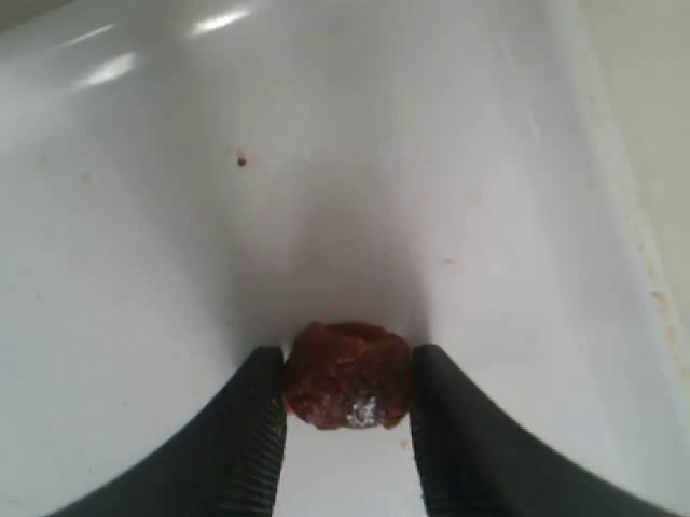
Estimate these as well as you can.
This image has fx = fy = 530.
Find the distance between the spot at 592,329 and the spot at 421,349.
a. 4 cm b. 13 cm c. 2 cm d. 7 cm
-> a.
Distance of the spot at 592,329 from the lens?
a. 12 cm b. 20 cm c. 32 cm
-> a.
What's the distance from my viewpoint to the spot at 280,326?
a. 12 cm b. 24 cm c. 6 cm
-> a.
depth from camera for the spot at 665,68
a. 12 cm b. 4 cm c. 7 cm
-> a.
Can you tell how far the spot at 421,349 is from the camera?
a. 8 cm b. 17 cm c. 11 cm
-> c.
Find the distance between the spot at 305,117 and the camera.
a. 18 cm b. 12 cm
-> b.
